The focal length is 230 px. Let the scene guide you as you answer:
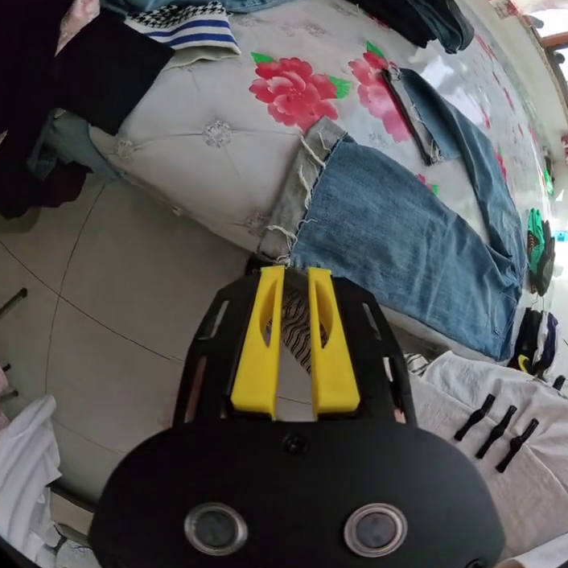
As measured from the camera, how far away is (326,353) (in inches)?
3.02

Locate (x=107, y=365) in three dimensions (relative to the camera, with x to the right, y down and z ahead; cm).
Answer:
(-85.4, 40.2, 86.7)

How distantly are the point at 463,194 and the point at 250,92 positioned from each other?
45.6 cm

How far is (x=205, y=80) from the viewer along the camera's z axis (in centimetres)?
19.2

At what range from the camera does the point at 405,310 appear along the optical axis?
1.059 feet

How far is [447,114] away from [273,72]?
0.366 metres

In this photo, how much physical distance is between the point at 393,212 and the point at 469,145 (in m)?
0.345

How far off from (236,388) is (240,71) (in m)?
0.330

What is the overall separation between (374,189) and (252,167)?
6.53 inches

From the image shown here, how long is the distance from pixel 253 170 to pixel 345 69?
244 millimetres

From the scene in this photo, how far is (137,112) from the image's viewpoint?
6.92 inches

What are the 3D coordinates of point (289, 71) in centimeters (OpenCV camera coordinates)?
(0.1, -28.6, 22.2)

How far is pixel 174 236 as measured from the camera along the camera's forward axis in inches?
37.61

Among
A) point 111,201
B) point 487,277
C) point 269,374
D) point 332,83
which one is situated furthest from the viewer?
point 111,201

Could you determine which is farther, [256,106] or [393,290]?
[393,290]

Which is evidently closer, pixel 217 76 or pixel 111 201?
pixel 217 76

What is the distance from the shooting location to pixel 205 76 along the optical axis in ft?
0.626

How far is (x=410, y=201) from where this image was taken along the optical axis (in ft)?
0.985

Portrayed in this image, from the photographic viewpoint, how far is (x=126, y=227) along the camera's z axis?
867 mm

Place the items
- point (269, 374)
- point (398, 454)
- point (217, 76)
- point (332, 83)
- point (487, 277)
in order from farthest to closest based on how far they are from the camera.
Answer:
point (487, 277) → point (332, 83) → point (217, 76) → point (269, 374) → point (398, 454)

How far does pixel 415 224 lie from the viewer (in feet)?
1.010

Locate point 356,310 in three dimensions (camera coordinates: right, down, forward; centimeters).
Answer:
(3.0, 1.1, 9.2)

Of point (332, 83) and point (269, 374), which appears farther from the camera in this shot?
point (332, 83)
